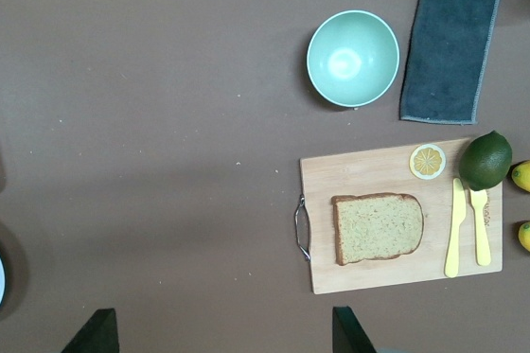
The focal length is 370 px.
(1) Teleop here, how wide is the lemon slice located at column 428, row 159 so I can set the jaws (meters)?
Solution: Something like 0.058 meters.
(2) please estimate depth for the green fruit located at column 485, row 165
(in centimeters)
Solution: About 53.5 centimeters from the camera.
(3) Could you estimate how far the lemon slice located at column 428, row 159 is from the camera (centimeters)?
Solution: I'd estimate 59.1 centimeters.
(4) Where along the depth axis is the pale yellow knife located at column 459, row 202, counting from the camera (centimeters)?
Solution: 60.5 centimeters or so.
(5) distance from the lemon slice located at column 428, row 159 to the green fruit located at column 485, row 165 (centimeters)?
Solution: approx 8.1 centimeters
